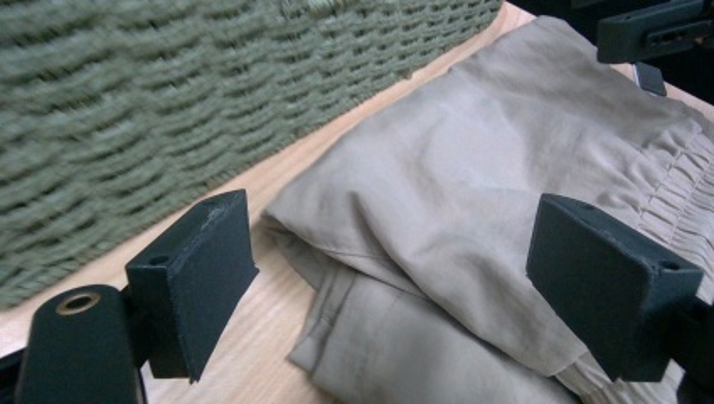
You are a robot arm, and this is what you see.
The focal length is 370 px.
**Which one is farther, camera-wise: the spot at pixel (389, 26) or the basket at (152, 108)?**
The spot at pixel (389, 26) is further.

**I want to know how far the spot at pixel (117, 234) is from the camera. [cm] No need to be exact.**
15 cm, roughly.

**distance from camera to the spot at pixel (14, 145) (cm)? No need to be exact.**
The depth is 10 cm.

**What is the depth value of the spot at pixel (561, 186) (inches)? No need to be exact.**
The camera is 8 in from the spot at pixel (561, 186).

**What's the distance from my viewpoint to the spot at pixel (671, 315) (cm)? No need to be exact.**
Looks like 6 cm.

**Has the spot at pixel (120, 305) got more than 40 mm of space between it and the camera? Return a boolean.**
true

